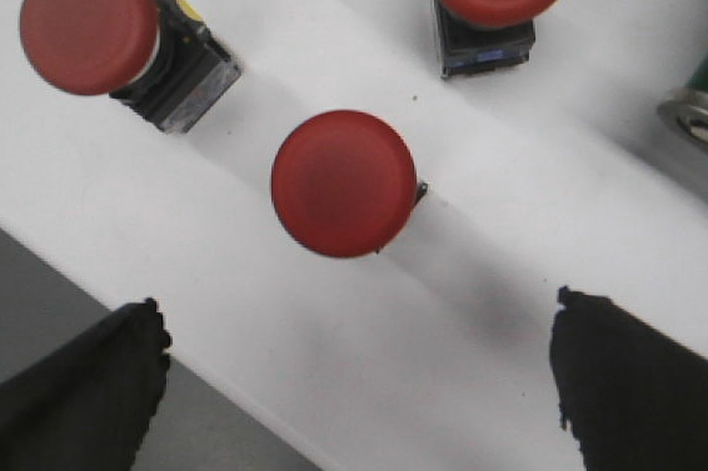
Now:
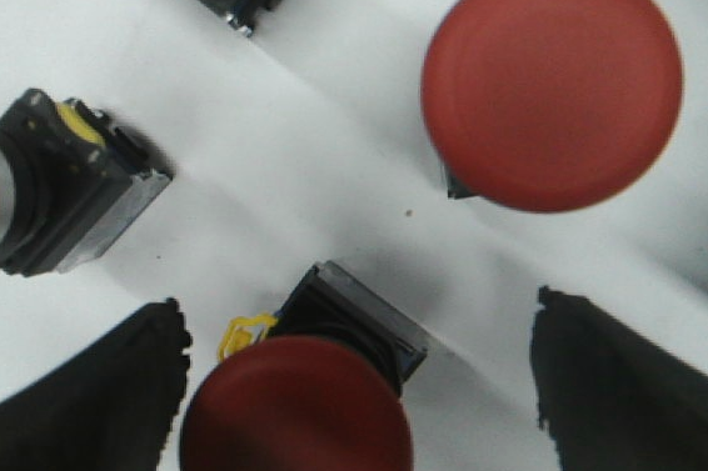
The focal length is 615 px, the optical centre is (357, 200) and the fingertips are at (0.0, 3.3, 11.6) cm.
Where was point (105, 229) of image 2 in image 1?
[195, 103]
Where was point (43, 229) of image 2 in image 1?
[166, 76]
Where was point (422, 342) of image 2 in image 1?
[423, 184]
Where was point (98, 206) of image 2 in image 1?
[200, 69]
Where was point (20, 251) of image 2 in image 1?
[151, 91]
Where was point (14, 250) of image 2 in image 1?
[149, 86]
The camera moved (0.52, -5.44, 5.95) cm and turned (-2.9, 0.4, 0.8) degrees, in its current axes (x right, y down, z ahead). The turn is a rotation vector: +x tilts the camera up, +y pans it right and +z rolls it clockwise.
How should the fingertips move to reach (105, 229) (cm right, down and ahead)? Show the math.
Same point in image 1: (195, 103)
Lens distortion: small
Without the rotation = (195, 103) rotated by (2.9, -0.4, -0.8) degrees = (187, 73)
Shift in y = 73 - 229 = -156 px
Pixels from centre = 73 - 200 = -127 px
Depth = (focal length · move down - pixels from centre · move ahead) / shift = (615 · (-5.44) - (-127) · 5.95) / (-156) = (-3345.6 - (-755.65)) / (-156) = -2589.95 / (-156) = 16.6 cm
Right of the camera = (x - centre x) · depth / focal length = (105 - 357) · 16.6 / 615 = -6.8 cm
Down from the camera = (y - centre y) · depth / focal length = (229 - 200) · 16.6 / 615 = 0.8 cm
From the fingertips = (right, down, depth) - fingertips = (-6.8, 0.8, 16.6) - (0.0, 3.3, 11.6) = (-6.8, -2.5, 5.0) cm
Is that point where the fingertips would close? no
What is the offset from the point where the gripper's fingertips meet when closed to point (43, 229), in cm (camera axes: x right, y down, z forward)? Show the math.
Same point in image 1: (166, 76)
Lens distortion: small
Without the rotation = (166, 76) rotated by (2.9, -0.4, -0.8) degrees = (157, 46)
Shift in y = 46 - 229 = -183 px
Pixels from centre = 46 - 200 = -154 px
Depth = (focal length · move down - pixels from centre · move ahead) / shift = (615 · (-5.44) - (-154) · 5.95) / (-183) = (-3345.6 - (-916.3)) / (-183) = -2429.3 / (-183) = 13.3 cm
Right of the camera = (x - centre x) · depth / focal length = (43 - 357) · 13.3 / 615 = -6.8 cm
Down from the camera = (y - centre y) · depth / focal length = (229 - 200) · 13.3 / 615 = 0.6 cm
From the fingertips = (right, down, depth) - fingertips = (-6.8, 0.6, 13.3) - (0.0, 3.3, 11.6) = (-6.8, -2.7, 1.7) cm
Is that point where the fingertips would close? no
